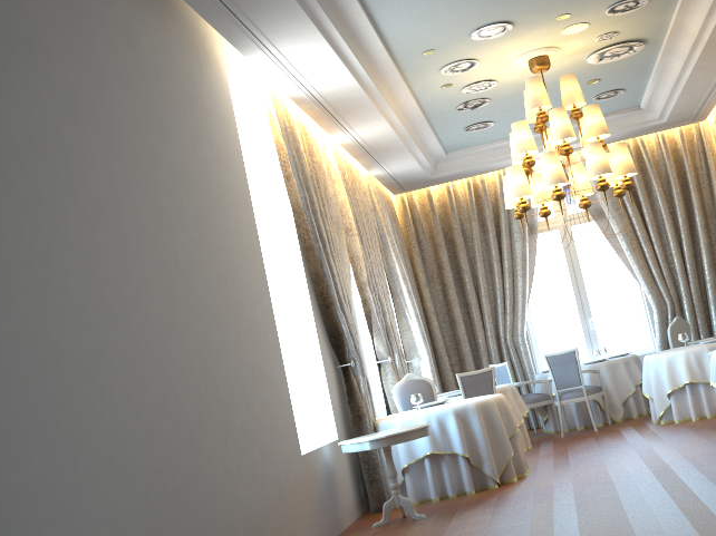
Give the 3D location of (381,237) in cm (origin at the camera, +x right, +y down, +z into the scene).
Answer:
(35, -43, 1422)

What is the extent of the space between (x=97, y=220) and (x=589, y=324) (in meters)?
11.6

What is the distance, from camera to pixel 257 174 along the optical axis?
31.8 ft

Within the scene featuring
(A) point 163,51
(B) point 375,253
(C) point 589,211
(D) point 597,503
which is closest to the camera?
(A) point 163,51

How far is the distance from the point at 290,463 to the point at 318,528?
0.72m

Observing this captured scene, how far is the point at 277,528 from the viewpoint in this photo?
6.96 m

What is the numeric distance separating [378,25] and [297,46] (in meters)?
1.00

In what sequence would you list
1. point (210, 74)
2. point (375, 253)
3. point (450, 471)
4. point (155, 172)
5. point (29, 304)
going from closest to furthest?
point (29, 304) < point (155, 172) < point (210, 74) < point (450, 471) < point (375, 253)

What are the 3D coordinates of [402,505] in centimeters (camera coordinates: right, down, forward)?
(38, 206, 861)

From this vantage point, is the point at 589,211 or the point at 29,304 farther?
the point at 589,211

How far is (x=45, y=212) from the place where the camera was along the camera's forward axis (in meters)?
4.65

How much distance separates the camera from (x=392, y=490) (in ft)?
31.4

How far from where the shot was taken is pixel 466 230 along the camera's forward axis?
15.8 metres

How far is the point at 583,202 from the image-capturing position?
11.0 metres

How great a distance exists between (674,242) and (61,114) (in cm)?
1173

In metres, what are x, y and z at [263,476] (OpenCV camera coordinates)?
(-0.66, 1.45, 6.92)

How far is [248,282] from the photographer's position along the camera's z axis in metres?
7.60

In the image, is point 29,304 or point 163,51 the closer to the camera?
point 29,304

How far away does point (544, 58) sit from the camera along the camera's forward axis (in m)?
10.6

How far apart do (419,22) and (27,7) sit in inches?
185

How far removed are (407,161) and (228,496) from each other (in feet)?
26.4

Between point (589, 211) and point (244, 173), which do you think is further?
point (589, 211)

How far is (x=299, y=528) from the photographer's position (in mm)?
7477
